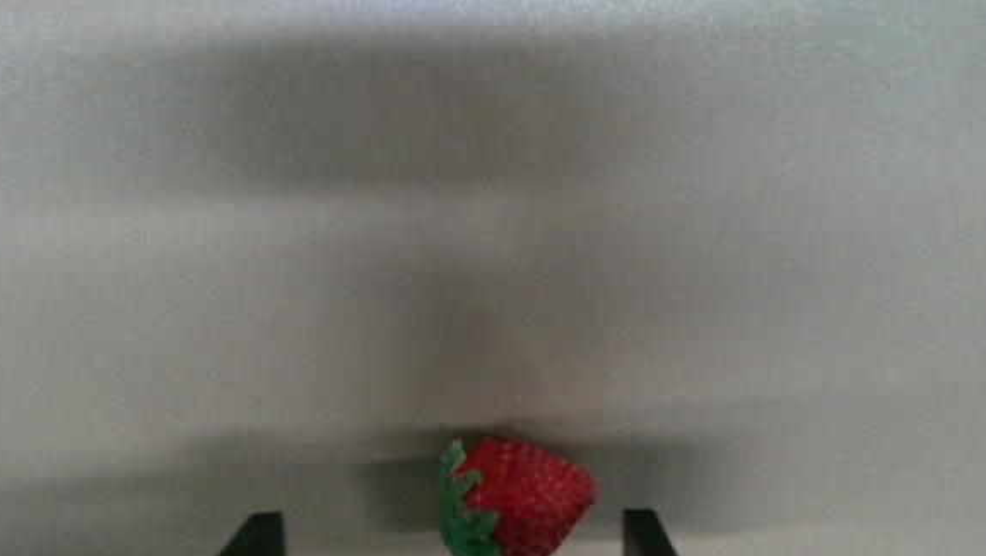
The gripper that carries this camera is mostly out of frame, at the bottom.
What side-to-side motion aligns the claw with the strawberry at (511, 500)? It's 14 millimeters to the right.
